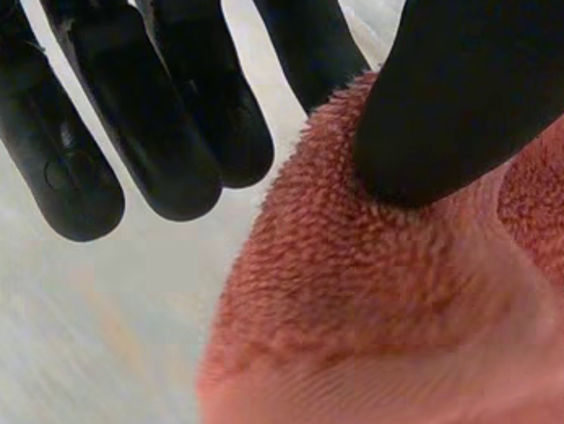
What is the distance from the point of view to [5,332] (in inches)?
21.40

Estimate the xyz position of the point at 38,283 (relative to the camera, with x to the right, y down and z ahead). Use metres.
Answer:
(-0.218, 0.064, 0.559)

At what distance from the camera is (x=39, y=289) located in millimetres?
556

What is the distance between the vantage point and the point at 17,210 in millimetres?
596

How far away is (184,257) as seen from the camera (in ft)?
1.802

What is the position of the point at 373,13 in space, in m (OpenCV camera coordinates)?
(0.089, -0.195, 0.633)

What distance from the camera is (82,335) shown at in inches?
20.95

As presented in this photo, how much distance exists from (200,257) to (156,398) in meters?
0.122

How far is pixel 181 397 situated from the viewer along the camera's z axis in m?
0.499

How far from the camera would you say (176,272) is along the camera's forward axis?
1.787 ft

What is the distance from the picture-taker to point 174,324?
1.722 ft

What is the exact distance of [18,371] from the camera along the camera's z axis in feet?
1.730

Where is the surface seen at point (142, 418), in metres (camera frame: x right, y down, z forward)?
(-0.110, 0.163, 0.496)
